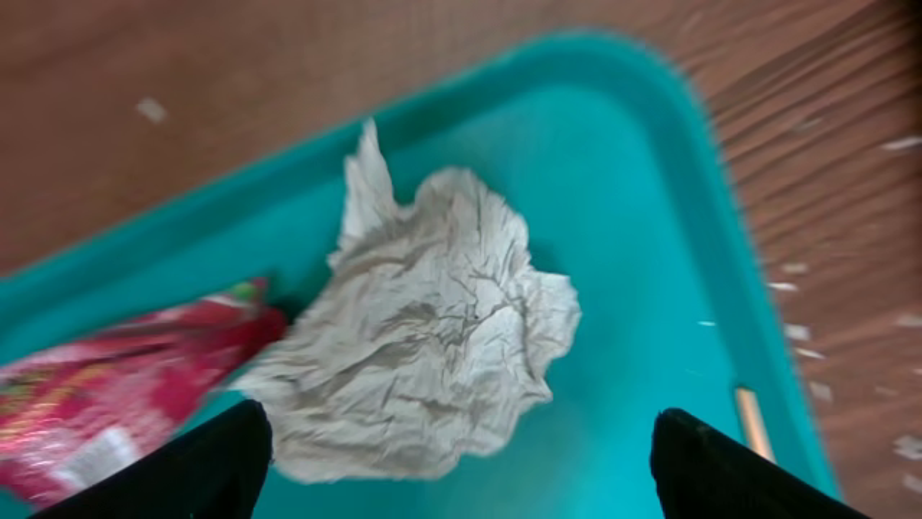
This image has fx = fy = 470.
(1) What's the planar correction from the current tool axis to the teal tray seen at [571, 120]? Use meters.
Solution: 0.041 m right, 0.043 m up
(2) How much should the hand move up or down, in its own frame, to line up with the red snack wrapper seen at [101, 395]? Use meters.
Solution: 0.041 m down
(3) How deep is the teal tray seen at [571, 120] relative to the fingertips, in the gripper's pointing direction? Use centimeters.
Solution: Roughly 10.9 cm
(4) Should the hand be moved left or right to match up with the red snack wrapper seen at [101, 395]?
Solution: Left
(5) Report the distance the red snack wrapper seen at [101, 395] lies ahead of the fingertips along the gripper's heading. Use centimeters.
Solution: Roughly 5.4 cm
